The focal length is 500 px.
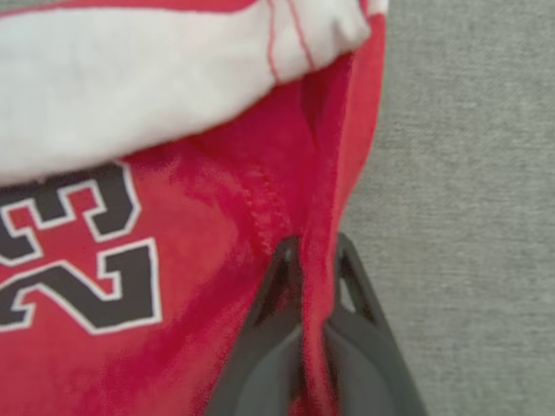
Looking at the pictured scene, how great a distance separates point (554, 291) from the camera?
11.4cm

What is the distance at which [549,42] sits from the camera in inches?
5.56

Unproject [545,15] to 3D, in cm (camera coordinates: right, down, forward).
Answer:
(7.9, -5.7, 14.5)

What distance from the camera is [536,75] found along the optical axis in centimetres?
13.6

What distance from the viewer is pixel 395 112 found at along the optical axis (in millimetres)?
128

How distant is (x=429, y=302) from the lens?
0.111m

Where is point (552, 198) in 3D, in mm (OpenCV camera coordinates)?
(68, -2, 123)

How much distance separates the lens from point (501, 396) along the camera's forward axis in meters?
0.105

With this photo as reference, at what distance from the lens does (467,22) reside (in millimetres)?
141

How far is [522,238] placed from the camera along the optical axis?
0.118 meters

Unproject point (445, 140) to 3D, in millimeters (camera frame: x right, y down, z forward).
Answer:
(43, -17, 126)

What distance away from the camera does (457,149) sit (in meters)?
0.125
